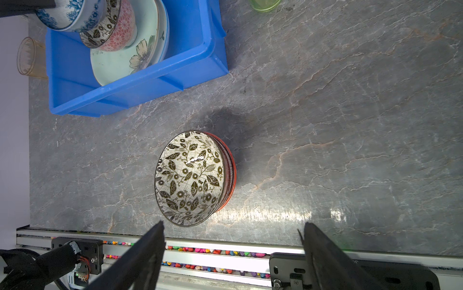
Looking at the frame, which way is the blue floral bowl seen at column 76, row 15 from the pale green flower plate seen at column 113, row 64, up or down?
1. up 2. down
1. up
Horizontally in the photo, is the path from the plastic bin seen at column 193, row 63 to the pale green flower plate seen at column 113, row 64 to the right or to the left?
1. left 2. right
1. left
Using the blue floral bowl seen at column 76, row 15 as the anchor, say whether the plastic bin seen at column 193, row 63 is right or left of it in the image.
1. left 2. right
2. right
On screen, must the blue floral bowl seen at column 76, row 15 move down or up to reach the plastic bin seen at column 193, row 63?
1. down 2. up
1. down
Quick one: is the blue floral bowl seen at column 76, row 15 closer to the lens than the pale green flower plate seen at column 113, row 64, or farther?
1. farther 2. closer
2. closer
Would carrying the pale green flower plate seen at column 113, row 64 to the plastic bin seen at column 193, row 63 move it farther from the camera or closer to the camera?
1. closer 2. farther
1. closer
